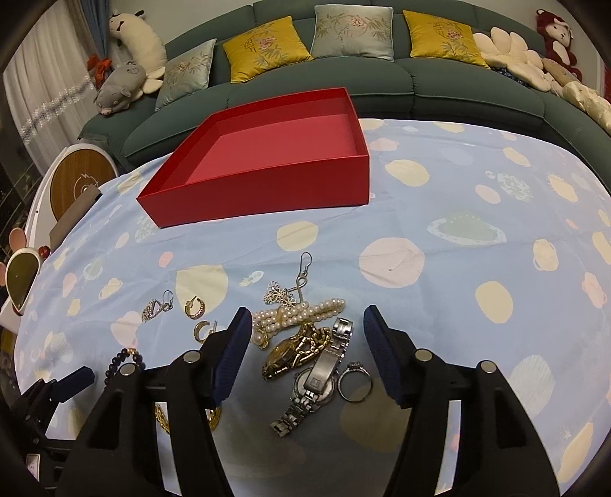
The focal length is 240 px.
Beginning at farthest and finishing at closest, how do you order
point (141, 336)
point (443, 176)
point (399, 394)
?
point (443, 176) → point (141, 336) → point (399, 394)

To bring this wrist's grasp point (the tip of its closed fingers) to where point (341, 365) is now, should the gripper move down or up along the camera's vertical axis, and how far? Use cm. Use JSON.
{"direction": "down", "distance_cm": 3.1}

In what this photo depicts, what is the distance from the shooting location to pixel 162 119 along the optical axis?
853 millimetres

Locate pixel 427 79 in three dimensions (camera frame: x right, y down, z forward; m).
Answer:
(0.436, -0.606, 0.599)

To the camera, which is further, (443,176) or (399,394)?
(443,176)

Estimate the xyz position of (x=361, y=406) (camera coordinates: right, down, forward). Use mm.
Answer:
(31, 87, 105)

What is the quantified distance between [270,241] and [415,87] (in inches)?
32.48

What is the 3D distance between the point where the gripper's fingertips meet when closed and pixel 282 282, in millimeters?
44

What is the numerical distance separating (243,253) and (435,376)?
0.166 meters

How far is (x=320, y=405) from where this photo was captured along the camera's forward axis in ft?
0.358

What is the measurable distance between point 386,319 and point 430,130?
0.928 feet

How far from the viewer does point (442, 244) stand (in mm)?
160

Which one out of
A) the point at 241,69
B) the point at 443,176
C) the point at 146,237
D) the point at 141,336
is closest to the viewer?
the point at 141,336

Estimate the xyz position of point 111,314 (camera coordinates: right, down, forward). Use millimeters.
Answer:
(-204, 70, 177)

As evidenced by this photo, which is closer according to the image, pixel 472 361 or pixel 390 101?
pixel 472 361

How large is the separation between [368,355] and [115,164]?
146.6cm

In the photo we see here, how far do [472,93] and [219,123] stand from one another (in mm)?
864

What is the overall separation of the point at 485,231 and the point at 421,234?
0.205 ft

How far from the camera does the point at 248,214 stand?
21.8cm

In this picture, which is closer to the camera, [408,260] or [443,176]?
[408,260]

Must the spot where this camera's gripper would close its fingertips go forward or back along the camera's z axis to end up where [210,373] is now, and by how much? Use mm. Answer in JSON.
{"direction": "back", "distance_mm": 66}

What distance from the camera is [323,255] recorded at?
0.175m

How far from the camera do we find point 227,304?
0.164 metres

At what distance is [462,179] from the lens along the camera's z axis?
0.200m

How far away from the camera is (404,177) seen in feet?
0.705

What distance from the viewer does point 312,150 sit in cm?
28.1

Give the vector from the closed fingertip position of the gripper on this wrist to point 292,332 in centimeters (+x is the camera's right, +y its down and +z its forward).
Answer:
(-0.9, 1.7, 1.3)
